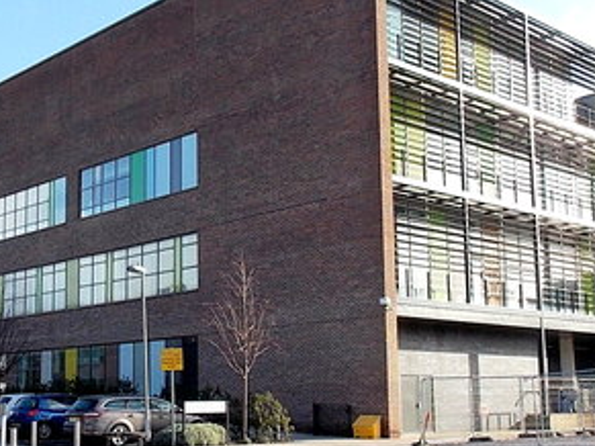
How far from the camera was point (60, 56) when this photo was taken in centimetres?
4655

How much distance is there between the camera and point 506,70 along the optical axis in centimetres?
3905

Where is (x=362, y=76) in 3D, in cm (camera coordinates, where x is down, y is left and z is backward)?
(-494, -223, -3145)

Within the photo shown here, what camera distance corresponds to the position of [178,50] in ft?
130

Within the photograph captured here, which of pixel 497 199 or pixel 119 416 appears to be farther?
pixel 497 199

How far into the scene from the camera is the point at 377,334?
2957 cm

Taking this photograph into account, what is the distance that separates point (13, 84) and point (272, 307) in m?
24.4

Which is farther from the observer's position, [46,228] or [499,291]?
[46,228]

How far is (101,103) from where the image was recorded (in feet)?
143

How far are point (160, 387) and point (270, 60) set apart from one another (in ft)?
45.0

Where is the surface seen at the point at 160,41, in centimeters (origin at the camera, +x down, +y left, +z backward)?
(-786, 595, -4061)

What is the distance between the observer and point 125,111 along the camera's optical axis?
41956 mm

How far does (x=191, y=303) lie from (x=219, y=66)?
958cm

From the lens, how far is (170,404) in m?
26.6

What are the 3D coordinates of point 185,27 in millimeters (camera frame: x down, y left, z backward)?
(-8238, 4742, -39449)

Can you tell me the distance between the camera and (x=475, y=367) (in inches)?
1374

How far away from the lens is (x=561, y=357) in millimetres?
42228

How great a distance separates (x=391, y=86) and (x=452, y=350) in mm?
9917

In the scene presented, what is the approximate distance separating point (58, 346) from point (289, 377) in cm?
1626

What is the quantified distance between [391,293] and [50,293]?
2190cm

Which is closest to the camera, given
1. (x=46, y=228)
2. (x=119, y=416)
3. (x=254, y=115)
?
(x=119, y=416)

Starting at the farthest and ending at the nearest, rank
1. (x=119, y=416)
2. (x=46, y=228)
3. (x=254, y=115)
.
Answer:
(x=46, y=228) → (x=254, y=115) → (x=119, y=416)

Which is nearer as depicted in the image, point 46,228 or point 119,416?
point 119,416
